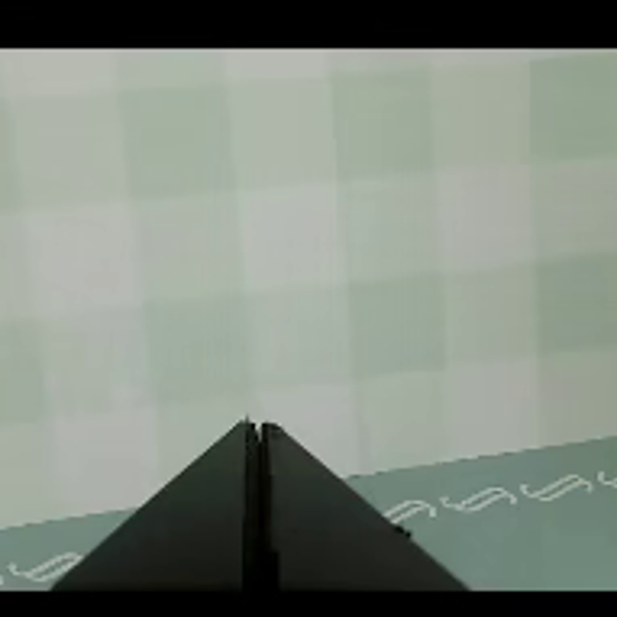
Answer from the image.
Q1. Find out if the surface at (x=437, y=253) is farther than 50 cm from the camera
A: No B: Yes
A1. A

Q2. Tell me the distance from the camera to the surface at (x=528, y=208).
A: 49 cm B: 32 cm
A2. B

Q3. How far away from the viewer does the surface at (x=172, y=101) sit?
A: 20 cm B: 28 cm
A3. B

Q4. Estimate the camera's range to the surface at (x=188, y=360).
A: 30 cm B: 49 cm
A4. A

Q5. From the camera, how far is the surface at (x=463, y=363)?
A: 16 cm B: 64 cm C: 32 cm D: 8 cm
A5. C

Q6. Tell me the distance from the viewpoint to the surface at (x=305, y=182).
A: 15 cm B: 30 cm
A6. B

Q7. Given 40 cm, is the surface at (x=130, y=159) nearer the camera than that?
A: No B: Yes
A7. B

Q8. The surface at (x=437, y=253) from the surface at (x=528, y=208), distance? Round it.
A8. 4 cm

